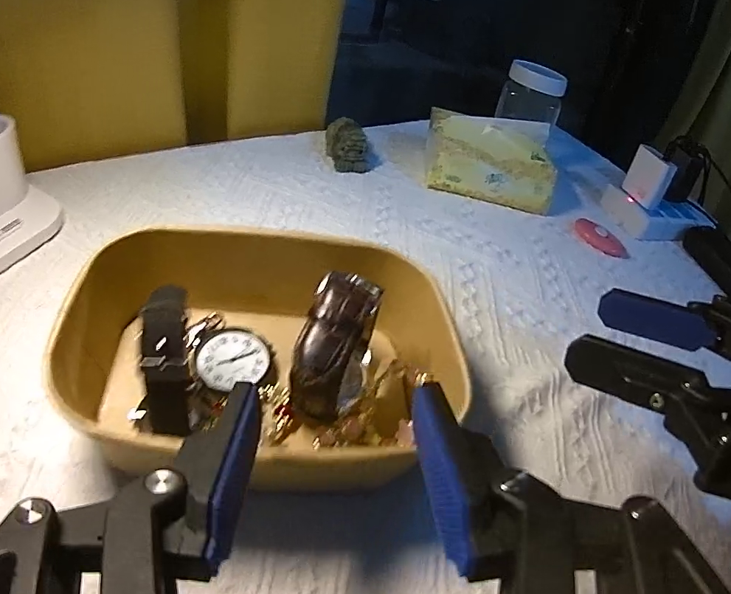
By my estimate, the tan tray near (74, 321) is 16.3cm from the camera.
The estimated depth of the brown-strap watch near (333, 339) from the camera is 16.7cm.
Looking at the point at (471, 97) and the white-faced watch near (233, 361), what sits nearer the lens is the white-faced watch near (233, 361).
For the black-strap watch near (167, 358) versus the point at (236, 233), closer to the camera is the black-strap watch near (167, 358).
When the point at (619, 106) and the point at (329, 294) are compared by camera distance, the farther is the point at (619, 106).
Between the point at (169, 243) and the point at (186, 339), the one more in the foreground is the point at (186, 339).
In this image, the depth of the point at (281, 263) is roughly 22.8cm.
